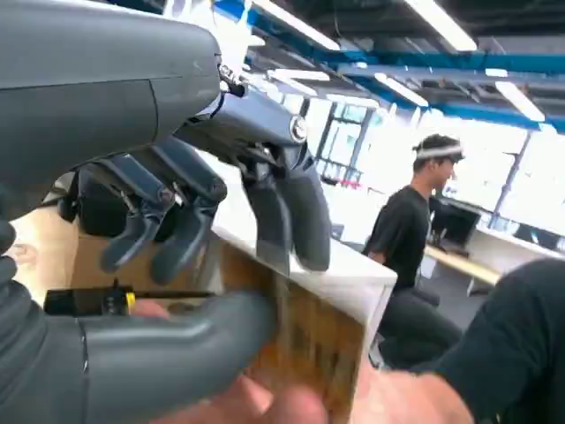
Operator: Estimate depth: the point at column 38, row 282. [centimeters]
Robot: 69.5 centimeters
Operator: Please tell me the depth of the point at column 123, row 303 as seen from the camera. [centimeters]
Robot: 59.6 centimeters
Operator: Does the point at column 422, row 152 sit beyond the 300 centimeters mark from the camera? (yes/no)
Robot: No
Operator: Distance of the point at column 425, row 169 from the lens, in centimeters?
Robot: 176.0 centimeters
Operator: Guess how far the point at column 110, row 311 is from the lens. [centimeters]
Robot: 57.0 centimeters
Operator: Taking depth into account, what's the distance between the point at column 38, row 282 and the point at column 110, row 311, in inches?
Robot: 9.2 inches
